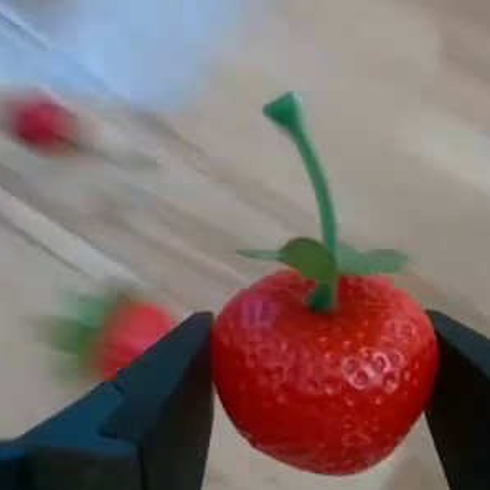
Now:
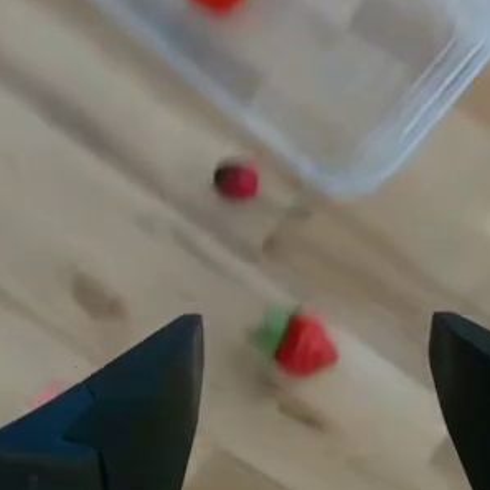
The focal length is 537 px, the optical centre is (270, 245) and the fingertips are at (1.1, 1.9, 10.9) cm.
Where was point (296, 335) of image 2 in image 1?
[124, 327]
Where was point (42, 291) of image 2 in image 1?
out of view
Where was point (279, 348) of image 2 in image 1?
[99, 345]
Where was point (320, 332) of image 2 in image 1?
[164, 320]
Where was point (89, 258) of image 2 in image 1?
out of view
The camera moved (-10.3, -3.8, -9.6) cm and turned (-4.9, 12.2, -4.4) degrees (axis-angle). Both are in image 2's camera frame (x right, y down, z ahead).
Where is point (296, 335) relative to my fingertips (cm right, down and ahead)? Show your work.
Match in image 1: (124, 327)
Lens distortion: small
Without the rotation = (124, 327) rotated by (4.9, -12.2, 4.4) degrees = (-11, 269)
Disparity in x = -11 - 296 = -307 px
Pixels from centre = -11 - 270 = -281 px
Depth = (focal length · move right - pixels from centre · move ahead) / disparity = (537 · (-10.3) - (-281) · (-9.6)) / (-307) = (-5531.1 - 2697.6) / (-307) = -8228.7 / (-307) = 26.8 cm
Right of the camera = (x - centre x) · depth / focal length = (296 - 270) · 26.8 / 537 = 1.3 cm
Down from the camera = (y - centre y) · depth / focal length = (335 - 245) · 26.8 / 537 = 4.5 cm
From the fingertips = (right, down, depth) - fingertips = (1.3, 4.5, 26.8) - (1.1, 1.9, 10.9) = (0.2, 2.6, 15.9) cm
Between the fingers? no
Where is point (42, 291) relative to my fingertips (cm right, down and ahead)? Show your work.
Match in image 1: out of view, so can't triangulate
Depth by eye ≈ 29.5 cm
Right of the camera = (x - centre x) · depth / focal length = (42 - 270) · 29.5 / 537 = -12.5 cm
Down from the camera = (y - centre y) · depth / focal length = (291 - 245) · 29.5 / 537 = 2.5 cm
From the fingertips = (right, down, depth) - fingertips = (-12.5, 2.5, 29.5) - (1.1, 1.9, 10.9) = (-13.6, 0.6, 18.6) cm
Between the fingers? no
